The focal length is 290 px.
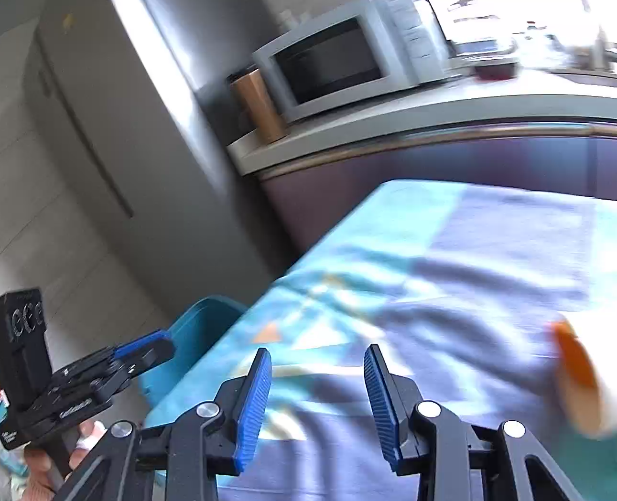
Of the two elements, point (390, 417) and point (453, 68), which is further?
point (453, 68)

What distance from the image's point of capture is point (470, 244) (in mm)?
253

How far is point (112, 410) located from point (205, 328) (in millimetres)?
1216

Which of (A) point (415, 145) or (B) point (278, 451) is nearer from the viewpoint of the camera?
(B) point (278, 451)

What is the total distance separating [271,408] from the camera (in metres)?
0.204

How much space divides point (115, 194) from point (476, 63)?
1.171 meters

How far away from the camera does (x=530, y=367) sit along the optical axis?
139 mm

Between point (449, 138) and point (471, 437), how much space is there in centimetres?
51.7

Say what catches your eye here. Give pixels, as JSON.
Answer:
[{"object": "orange peel", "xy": [587, 383]}]

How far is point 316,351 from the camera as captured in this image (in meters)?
0.233

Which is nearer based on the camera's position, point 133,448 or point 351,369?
point 133,448

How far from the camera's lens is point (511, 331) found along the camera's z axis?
0.547 ft

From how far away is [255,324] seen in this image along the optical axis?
0.294m

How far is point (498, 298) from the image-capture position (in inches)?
7.61

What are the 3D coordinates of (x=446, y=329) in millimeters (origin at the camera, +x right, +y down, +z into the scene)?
(103, 57, 196)

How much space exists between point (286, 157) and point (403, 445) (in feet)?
2.106

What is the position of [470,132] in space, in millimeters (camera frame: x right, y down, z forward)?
(280, -217, 431)

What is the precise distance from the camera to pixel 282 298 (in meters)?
0.311
